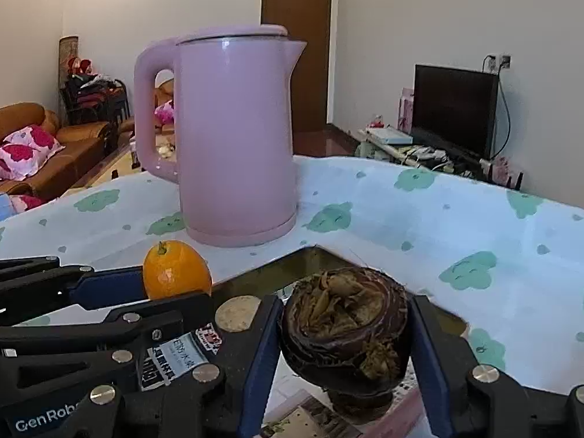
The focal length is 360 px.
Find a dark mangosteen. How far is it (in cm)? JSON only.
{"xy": [345, 339], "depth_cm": 9.6}
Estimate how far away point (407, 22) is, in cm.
246.8
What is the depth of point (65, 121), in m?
3.048
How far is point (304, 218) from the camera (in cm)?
43.5
